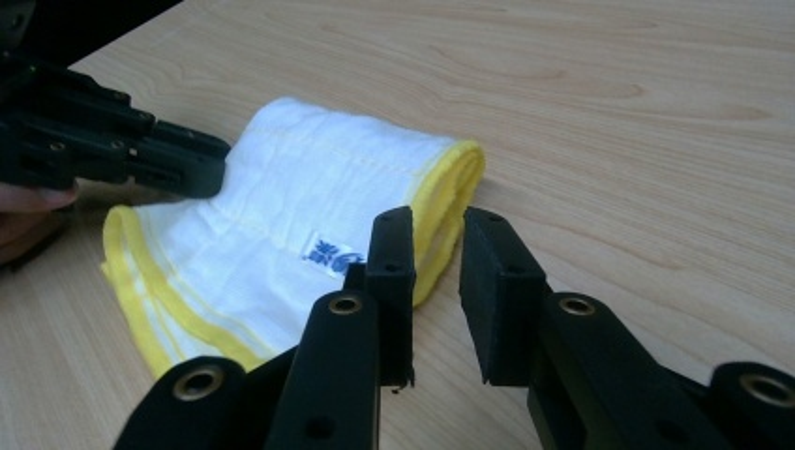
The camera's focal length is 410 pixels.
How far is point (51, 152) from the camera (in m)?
0.174
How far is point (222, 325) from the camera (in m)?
0.148
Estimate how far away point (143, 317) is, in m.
0.164
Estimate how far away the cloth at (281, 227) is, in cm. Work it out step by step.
True size ≈ 16.4 cm
Endpoints: (116, 292), (481, 149)
Size in pixels = √((481 - 116)² + (292 - 149)²) = 392 px
Distance from the camera = focal length × true size / size in pixels = 410 × 16.4 / 392 = 17.2 cm
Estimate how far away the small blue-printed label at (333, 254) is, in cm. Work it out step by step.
True size ≈ 1.1 cm
Endpoints: (326, 271), (339, 244)
Size in pixels = √((339 - 326)² + (271 - 244)²) = 30 px
Distance from the camera = focal length × true size / size in pixels = 410 × 1.1 / 30 = 15.0 cm
